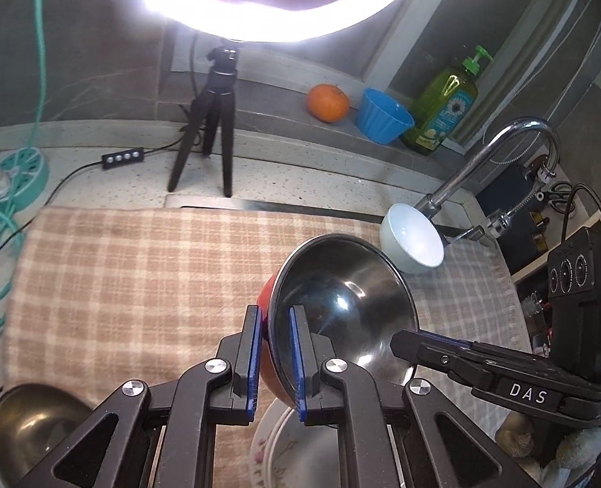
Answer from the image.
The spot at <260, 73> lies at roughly 0.42 m from the camera.
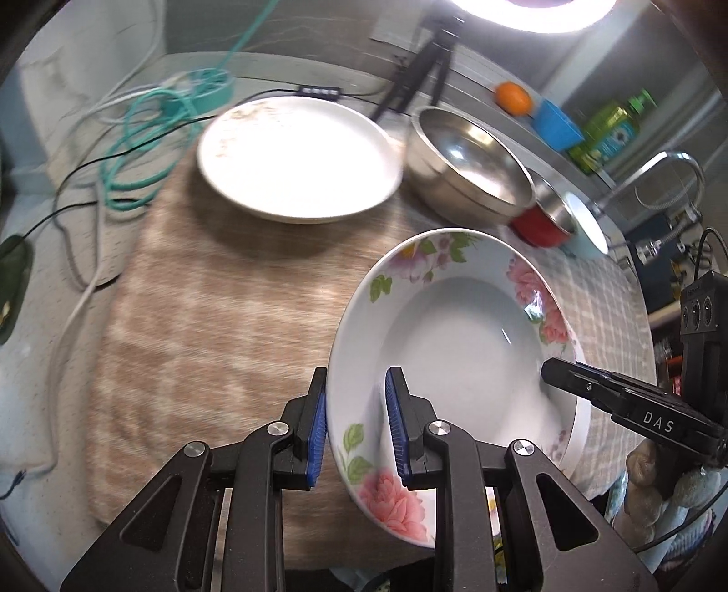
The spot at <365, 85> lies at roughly 0.35 m from the camera.
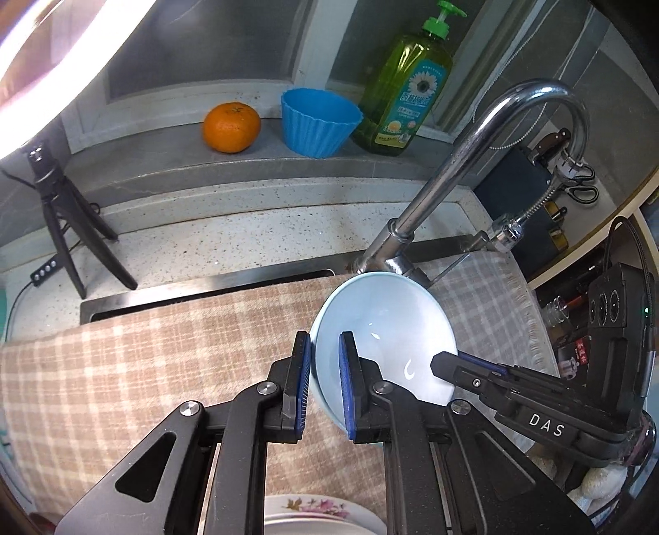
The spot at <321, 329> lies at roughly 0.14 m from the camera.
